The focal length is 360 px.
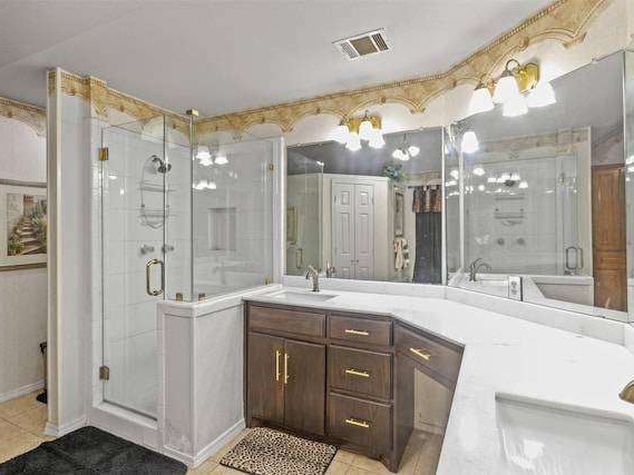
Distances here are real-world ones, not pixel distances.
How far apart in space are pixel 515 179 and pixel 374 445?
1.69m

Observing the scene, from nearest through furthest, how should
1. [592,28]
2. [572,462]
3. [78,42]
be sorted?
[572,462], [592,28], [78,42]

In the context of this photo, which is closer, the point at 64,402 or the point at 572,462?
the point at 572,462

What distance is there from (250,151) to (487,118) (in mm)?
1695

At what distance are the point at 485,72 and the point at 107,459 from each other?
10.3 feet

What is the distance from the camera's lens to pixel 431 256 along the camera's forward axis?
8.36 feet

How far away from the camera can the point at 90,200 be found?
2.47m

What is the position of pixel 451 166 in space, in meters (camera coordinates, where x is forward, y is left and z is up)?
(2.47, -0.90, 0.48)

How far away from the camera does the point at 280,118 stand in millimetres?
3066

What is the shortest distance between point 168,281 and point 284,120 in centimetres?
160

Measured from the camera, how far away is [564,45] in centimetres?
173

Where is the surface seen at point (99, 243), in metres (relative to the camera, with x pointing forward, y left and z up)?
(2.54, 1.55, -0.04)

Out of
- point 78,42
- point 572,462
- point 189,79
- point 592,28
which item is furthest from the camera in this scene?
point 189,79

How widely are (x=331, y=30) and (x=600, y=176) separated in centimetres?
146

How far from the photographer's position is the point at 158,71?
2429 mm

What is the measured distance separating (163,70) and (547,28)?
2232mm

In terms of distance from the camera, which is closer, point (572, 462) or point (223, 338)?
point (572, 462)

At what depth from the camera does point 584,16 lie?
1637 millimetres

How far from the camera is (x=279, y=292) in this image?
2810mm

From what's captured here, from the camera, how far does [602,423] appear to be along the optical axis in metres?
0.88

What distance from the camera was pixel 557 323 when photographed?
5.66 feet

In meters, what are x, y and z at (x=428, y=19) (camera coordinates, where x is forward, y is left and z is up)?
(1.89, -0.57, 1.12)

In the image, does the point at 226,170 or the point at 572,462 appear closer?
the point at 572,462
